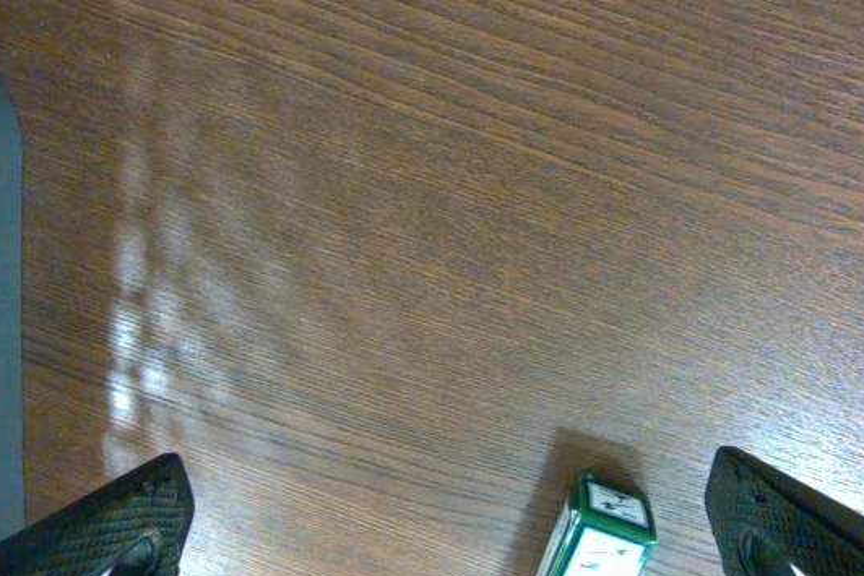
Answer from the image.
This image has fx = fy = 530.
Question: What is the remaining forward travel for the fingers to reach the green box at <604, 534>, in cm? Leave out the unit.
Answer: 7.1

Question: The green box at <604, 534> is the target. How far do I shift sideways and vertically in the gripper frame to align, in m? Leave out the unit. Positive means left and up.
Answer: (-0.060, -0.102)

